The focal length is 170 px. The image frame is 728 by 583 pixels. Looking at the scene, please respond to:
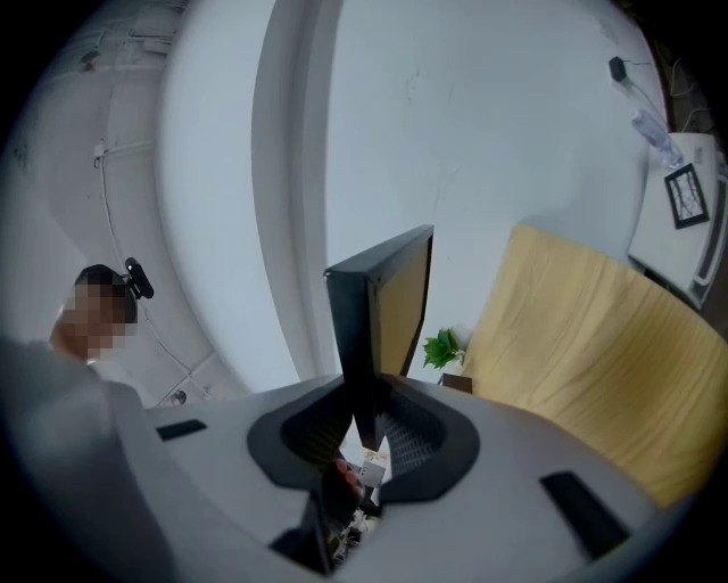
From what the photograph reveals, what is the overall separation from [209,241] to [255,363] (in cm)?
98.5

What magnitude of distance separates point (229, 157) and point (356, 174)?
0.463m

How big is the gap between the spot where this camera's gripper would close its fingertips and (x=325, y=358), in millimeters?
997

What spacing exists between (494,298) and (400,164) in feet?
1.617

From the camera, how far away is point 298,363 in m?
0.903

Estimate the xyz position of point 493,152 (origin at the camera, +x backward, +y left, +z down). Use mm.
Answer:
(-315, -337, -370)

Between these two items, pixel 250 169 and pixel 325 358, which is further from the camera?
pixel 325 358

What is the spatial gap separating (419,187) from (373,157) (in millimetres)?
165

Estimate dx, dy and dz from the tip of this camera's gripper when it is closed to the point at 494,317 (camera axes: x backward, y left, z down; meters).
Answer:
(-0.333, -0.390, 0.024)

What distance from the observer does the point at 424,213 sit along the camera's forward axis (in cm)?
46.6

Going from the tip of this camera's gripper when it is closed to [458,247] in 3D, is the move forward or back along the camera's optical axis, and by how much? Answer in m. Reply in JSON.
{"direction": "forward", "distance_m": 0.366}

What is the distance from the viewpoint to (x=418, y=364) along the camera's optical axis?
74.1 cm

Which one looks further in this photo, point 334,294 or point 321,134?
point 321,134

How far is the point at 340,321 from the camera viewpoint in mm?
75

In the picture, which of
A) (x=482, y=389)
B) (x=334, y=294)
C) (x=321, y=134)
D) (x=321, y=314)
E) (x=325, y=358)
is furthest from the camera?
(x=325, y=358)

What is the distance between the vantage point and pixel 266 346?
35.44 inches

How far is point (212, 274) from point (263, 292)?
0.535 m

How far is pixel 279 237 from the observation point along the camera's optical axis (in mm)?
601

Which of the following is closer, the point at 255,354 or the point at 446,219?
the point at 446,219

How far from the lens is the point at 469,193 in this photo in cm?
39.3

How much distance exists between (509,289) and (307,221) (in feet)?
2.312

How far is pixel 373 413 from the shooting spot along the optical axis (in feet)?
0.314

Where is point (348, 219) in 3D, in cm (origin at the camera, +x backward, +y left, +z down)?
(-55.9, 5.9, -24.7)

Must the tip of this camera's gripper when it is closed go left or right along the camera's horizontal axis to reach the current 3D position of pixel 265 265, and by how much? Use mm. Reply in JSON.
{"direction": "left", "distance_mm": 359}

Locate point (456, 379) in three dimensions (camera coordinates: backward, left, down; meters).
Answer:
(-0.476, -0.290, 0.282)

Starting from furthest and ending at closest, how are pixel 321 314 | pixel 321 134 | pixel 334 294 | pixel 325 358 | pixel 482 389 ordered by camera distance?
1. pixel 325 358
2. pixel 321 314
3. pixel 321 134
4. pixel 482 389
5. pixel 334 294

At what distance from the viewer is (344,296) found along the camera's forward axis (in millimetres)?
69
